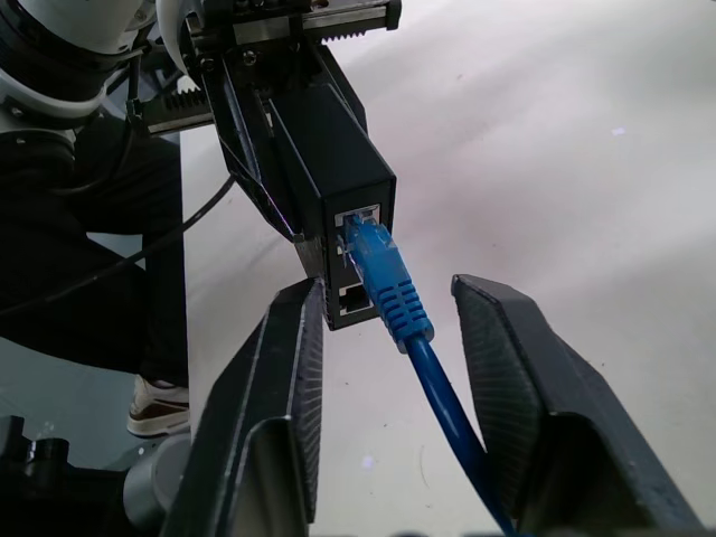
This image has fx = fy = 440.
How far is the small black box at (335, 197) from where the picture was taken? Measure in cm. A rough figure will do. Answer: Its depth is about 10 cm.
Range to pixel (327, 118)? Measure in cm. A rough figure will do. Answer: Close to 11 cm.
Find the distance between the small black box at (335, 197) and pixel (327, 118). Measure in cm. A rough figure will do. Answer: approx 2 cm
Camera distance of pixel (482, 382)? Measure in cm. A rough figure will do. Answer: It's about 8 cm away.
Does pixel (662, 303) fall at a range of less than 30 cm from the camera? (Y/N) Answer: Y.
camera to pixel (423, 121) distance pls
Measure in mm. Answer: Around 291 mm.
